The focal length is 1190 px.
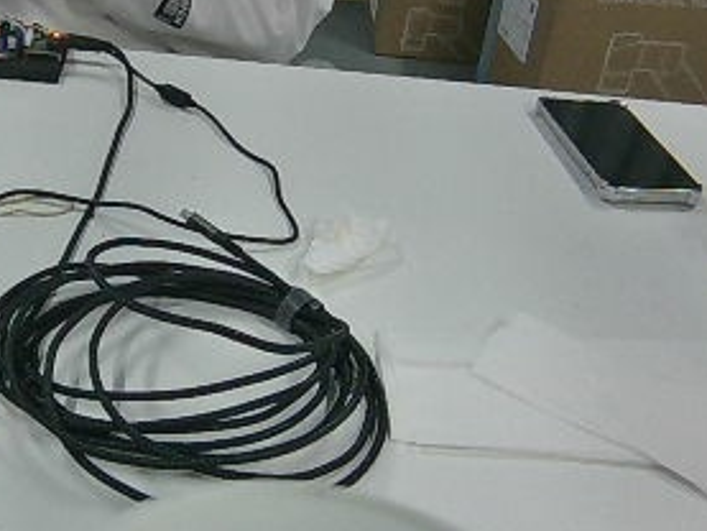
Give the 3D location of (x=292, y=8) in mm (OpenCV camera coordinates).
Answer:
(-66, -278, 1281)

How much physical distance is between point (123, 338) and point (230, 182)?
0.694 feet

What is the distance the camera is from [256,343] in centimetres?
68.6

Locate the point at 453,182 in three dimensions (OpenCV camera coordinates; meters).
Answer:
(0.074, -0.063, 0.915)

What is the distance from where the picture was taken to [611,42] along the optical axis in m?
2.562

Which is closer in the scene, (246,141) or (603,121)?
(246,141)

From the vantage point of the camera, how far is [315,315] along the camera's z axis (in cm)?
71.6

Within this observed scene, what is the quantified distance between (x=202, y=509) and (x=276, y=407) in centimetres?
51.0

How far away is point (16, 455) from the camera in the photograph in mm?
598

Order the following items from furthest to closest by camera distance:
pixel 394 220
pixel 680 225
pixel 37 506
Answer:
pixel 680 225 > pixel 394 220 > pixel 37 506

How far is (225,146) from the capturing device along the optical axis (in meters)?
0.917

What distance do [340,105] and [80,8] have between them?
360 mm

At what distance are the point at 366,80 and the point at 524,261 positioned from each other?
0.954ft

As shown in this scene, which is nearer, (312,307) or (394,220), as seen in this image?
(312,307)

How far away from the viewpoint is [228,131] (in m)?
0.936

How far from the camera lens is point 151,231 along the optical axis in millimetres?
799

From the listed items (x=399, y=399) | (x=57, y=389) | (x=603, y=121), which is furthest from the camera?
(x=603, y=121)

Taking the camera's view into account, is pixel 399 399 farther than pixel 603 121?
No

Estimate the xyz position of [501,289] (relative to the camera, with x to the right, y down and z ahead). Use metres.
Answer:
(0.095, 0.015, 0.801)

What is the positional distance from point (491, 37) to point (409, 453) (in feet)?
7.589

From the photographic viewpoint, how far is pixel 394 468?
641mm

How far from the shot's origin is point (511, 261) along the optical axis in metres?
0.835

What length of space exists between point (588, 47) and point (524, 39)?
15.4cm
